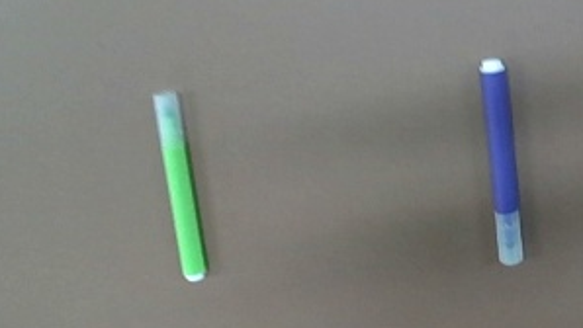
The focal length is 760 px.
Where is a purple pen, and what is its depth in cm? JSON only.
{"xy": [503, 161], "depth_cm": 47.1}
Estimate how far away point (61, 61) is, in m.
0.50
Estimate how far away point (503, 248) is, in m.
0.49
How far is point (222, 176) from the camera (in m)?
0.51
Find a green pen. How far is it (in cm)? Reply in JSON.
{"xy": [182, 186], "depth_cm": 50.8}
